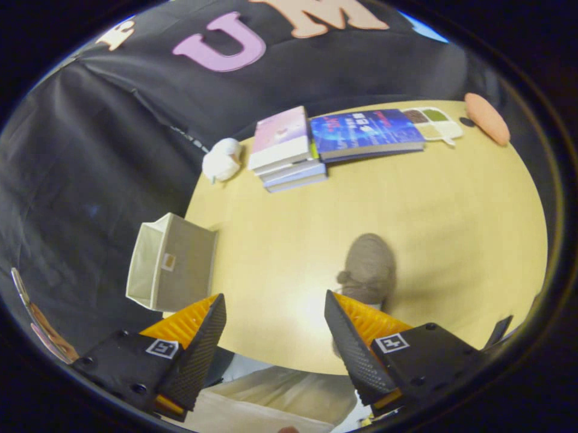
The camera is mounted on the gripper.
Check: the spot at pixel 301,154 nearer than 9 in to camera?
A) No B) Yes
A
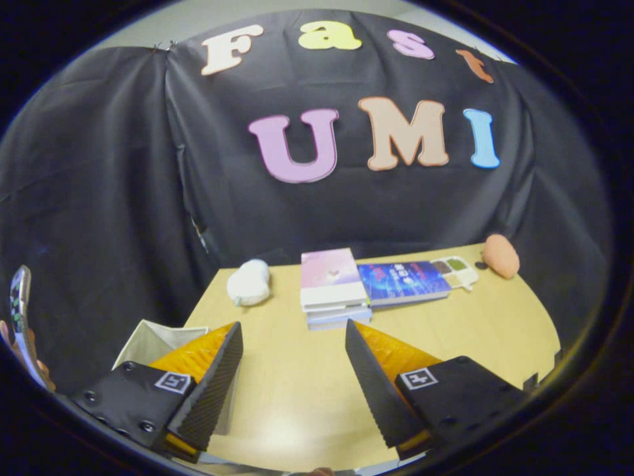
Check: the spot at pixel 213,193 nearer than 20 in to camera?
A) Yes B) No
B
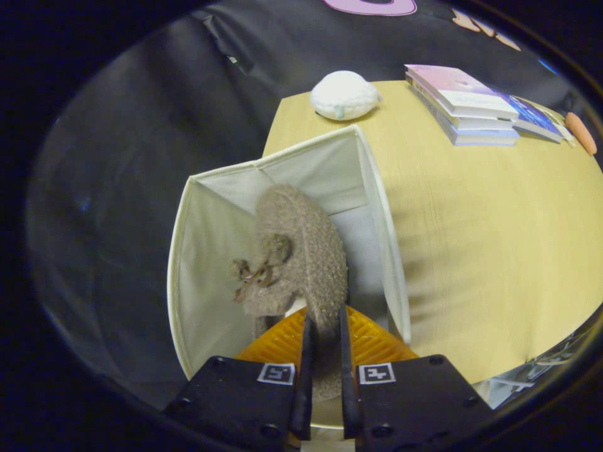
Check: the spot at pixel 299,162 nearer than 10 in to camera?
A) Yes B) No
A
